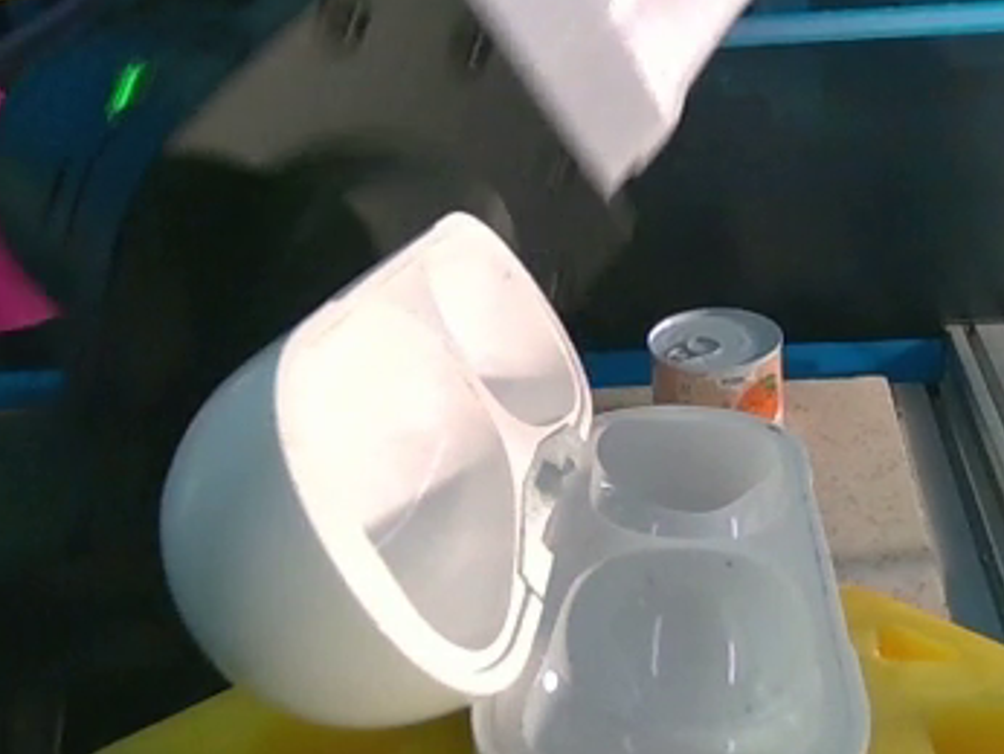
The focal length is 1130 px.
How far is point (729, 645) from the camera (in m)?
0.065
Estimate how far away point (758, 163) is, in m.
0.727
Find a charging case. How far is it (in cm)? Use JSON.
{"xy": [680, 668], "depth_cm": 6.3}
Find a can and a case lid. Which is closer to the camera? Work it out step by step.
Can: pixel (715, 363), depth ≈ 61.2 cm
Case lid: pixel (375, 482), depth ≈ 5.9 cm
Compare the depths: 5.9 < 61.2
Answer: case lid
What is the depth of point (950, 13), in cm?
68.5
